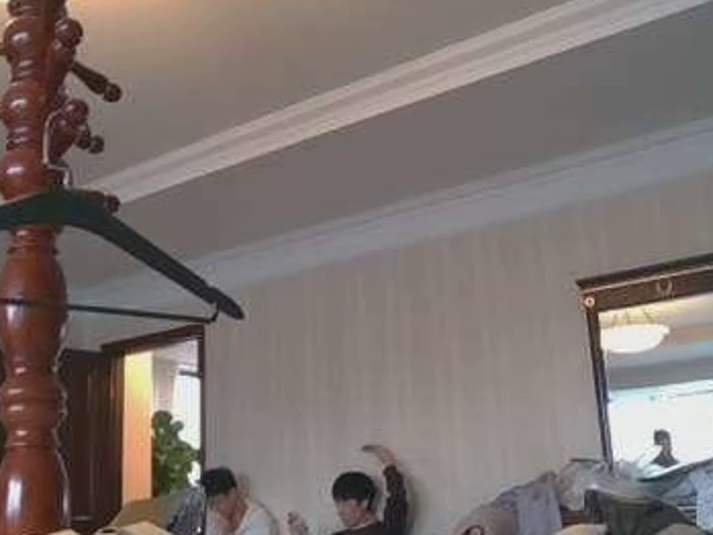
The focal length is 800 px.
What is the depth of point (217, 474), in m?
4.29
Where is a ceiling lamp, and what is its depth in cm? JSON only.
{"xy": [636, 333], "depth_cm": 349.7}
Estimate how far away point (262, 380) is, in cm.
465.6
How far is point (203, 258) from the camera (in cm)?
502.7
